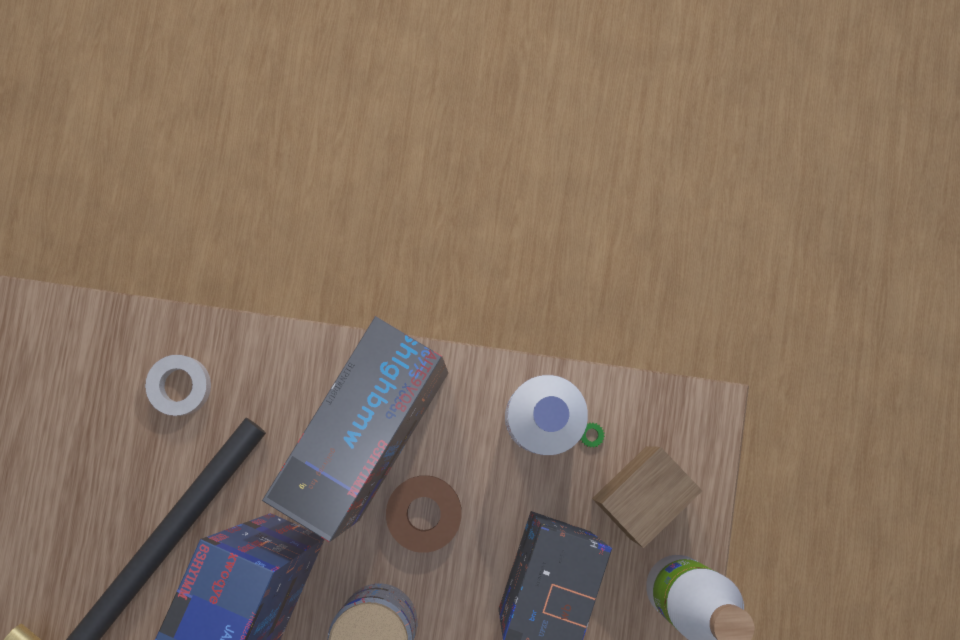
**How far away from the viewer does point (511,444) sit? In cm, please.**
107.4 cm

**Of the gear at pixel (597,440) and point (818,176), which one is farther from the camera?**
point (818,176)

**Give me the range from the camera to point (407,508). In cm, please.**
104.8 cm

**Looking at this photo, is point (849,496) or the bottle at pixel (546,415) farther from where the picture was taken?**
point (849,496)

**Please report the distance between the lens and point (157,270). In cm, please.**
180.7 cm

**For the log: distance between the gear at pixel (597,440) and the bottle at pixel (546,415)? In cm, please.**
15.2 cm

**If you stretched a string from point (818,176) straight to point (383,586), how long would it be? In cm, please.**
113.3 cm

